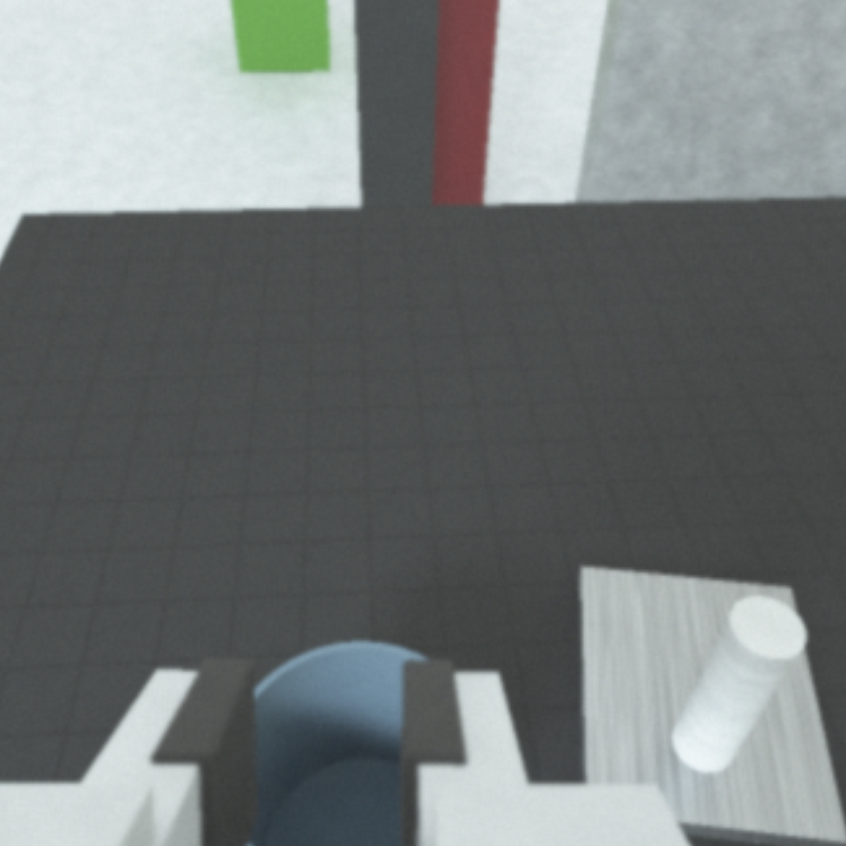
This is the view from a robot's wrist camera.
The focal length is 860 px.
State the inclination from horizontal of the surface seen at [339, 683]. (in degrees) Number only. 89
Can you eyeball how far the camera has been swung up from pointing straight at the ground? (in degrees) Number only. 46
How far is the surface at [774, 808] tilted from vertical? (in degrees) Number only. 90
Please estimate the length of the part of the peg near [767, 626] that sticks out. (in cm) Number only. 6.9
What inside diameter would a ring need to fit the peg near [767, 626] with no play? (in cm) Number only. 2.0
